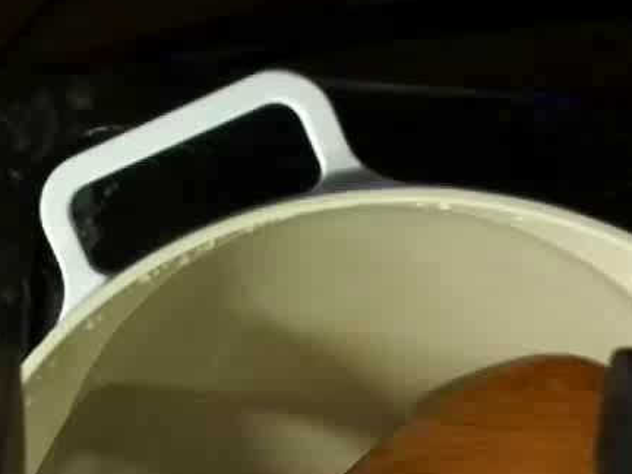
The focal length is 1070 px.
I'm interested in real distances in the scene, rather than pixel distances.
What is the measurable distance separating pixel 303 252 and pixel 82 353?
85 mm

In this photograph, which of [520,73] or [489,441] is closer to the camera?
[489,441]

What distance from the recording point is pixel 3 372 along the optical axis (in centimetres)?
14.2

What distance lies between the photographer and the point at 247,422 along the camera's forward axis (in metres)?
0.38

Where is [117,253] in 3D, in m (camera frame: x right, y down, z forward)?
(-0.053, 0.004, 0.284)

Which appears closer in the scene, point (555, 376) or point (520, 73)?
point (555, 376)

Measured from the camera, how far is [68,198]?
27.4 cm

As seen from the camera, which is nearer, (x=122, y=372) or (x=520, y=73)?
(x=122, y=372)

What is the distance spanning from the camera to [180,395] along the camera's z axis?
36.9 cm

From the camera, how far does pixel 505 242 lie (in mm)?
357

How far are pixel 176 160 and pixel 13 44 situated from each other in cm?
105.6

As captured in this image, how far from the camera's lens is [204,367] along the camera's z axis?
36.8 centimetres

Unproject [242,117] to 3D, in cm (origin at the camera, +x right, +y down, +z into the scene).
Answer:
(-1.9, -3.1, 27.9)

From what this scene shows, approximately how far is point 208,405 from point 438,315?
83 mm

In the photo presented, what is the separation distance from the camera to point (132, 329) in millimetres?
350

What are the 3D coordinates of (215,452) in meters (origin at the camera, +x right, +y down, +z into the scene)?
(-0.035, 0.076, 0.376)

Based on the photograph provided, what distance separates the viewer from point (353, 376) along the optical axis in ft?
1.23

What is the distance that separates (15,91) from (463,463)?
7.75 inches

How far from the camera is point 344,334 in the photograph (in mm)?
373

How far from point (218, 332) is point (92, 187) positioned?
0.10 metres

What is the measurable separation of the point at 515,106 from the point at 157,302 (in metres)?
0.14
